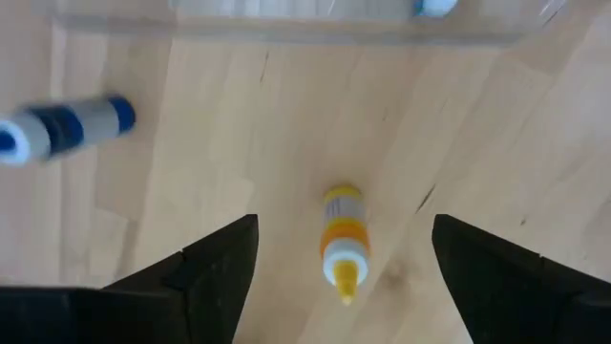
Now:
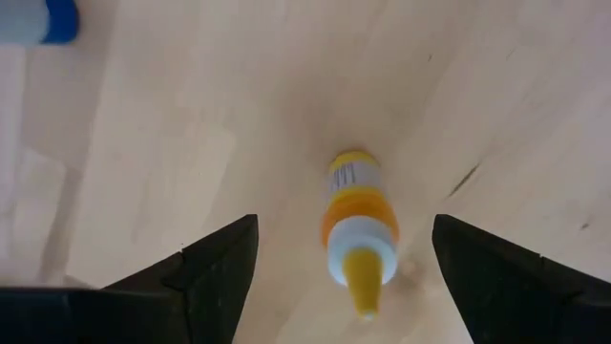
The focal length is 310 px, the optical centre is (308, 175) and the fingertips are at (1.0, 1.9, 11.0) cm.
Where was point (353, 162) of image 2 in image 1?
[340, 197]
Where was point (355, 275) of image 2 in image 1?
[341, 281]
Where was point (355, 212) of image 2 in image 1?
[340, 235]
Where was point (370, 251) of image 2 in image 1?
[350, 263]
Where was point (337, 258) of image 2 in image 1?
[330, 269]
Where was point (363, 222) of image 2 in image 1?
[345, 242]
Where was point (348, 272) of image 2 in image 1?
[337, 279]
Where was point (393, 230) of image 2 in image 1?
[367, 247]
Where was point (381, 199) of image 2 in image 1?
[358, 224]
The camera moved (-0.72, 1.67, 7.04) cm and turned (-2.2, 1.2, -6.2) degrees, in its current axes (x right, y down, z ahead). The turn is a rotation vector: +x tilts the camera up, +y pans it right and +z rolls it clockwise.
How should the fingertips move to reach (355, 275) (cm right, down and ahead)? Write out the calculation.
Match in image 1: (341, 281)
Lens distortion: small
With the camera's turn undone = (341, 281) rotated by (2.2, -1.2, 6.2) degrees = (323, 270)
Disparity in x = 323 − 355 = -32 px
Pixels from centre = 323 − 308 = 15 px
Depth = (focal length × move right − pixels from centre × move ahead) / disparity = (310 × (-0.72) − 15 × 7.04) / (-32) = (-223.2 − 105.6) / (-32) = -328.8 / (-32) = 10.3 cm
Right of the camera = (x − centre x) × depth / focal length = (355 − 308) × 10.3 / 310 = 1.6 cm
Down from the camera = (y − centre y) × depth / focal length = (275 − 175) × 10.3 / 310 = 3.3 cm
From the fingertips = (right, down, depth) − fingertips = (1.6, 3.3, 10.3) − (1.0, 1.9, 11.0) = (0.6, 1.4, -0.7) cm
Is that point where the fingertips would close? maybe
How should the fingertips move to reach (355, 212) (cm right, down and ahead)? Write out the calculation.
Match in image 1: (340, 235)
Lens distortion: small
With the camera's turn undone = (340, 235) rotated by (2.2, -1.2, 6.2) degrees = (327, 225)
Disparity in x = 327 − 355 = -28 px
Pixels from centre = 327 − 308 = 19 px
Depth = (focal length × move right − pixels from centre × move ahead) / disparity = (310 × (-0.72) − 19 × 7.04) / (-28) = (-223.2 − 133.76) / (-28) = -356.96 / (-28) = 12.7 cm
Right of the camera = (x − centre x) × depth / focal length = (355 − 308) × 12.7 / 310 = 1.9 cm
Down from the camera = (y − centre y) × depth / focal length = (212 − 175) × 12.7 / 310 = 1.5 cm
From the fingertips = (right, down, depth) − fingertips = (1.9, 1.5, 12.7) − (1.0, 1.9, 11.0) = (0.9, -0.4, 1.7) cm
Is that point where the fingertips would close? no
